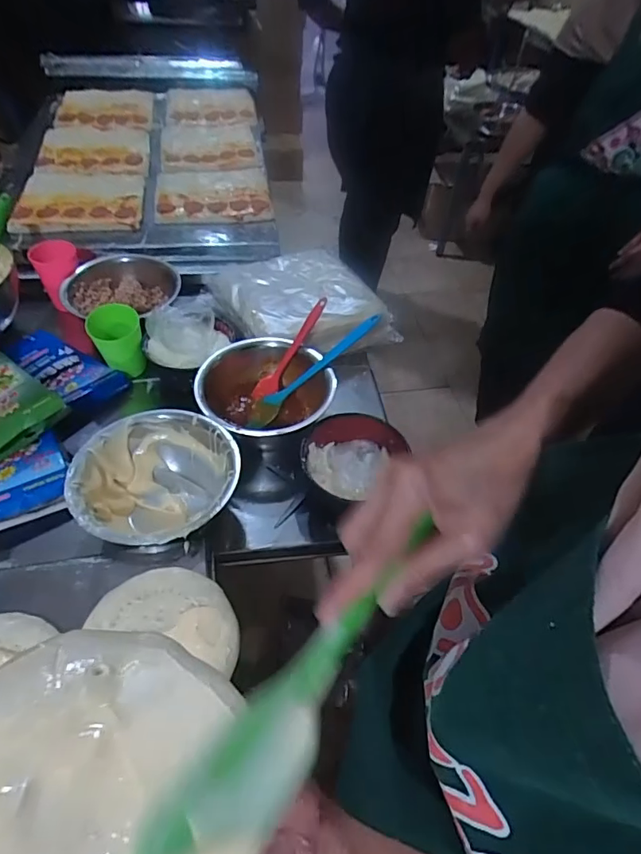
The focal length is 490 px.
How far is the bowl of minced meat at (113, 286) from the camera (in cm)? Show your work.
Edges: (59, 289), (181, 285)
True size ≈ 21.5 cm
Size in the image = √((181 - 59)² + (289 - 285)²) = 122 px
Distance from the camera = focal length · true size / size in the image = 490 · 21.5 / 122 = 86.4 cm
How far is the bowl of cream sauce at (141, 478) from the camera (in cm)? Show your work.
Edges: (64, 478), (239, 478)
True size ≈ 21.9 cm
Size in the image = 239 - 64 = 175 px
Distance from the camera = focal length · true size / size in the image = 490 · 21.9 / 175 = 61.3 cm
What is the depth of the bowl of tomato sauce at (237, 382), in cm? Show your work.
Edges: (193, 387), (337, 387)
True size ≈ 21.3 cm
Size in the image = 337 - 193 = 144 px
Distance from the camera = focal length · true size / size in the image = 490 · 21.3 / 144 = 72.5 cm
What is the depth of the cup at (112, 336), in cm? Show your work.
Edges: (129, 306), (129, 376)
True size ≈ 11.1 cm
Size in the image = 376 - 306 = 70 px
Distance from the camera = focal length · true size / size in the image = 490 · 11.1 / 70 = 77.7 cm
